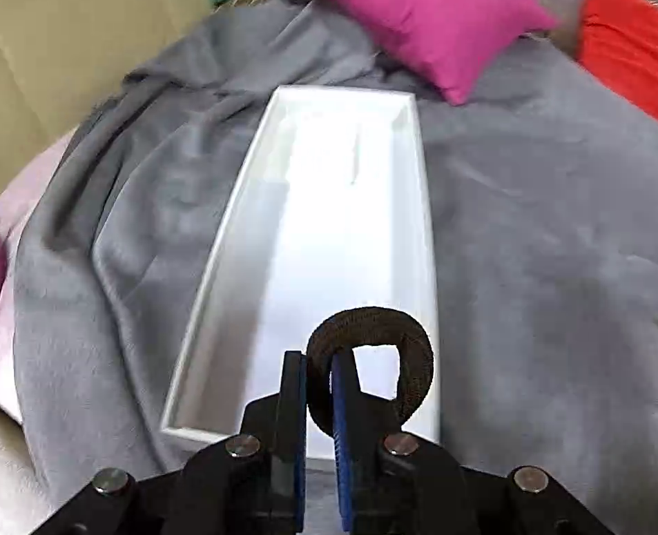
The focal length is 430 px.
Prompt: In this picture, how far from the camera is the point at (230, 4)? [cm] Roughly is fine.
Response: Estimated at 55 cm.

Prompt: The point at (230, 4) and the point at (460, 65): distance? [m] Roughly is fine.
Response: roughly 0.36 m

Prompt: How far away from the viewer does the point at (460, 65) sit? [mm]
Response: It's 462 mm away.

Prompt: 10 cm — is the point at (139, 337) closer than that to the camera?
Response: no

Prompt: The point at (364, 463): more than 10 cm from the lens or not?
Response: no

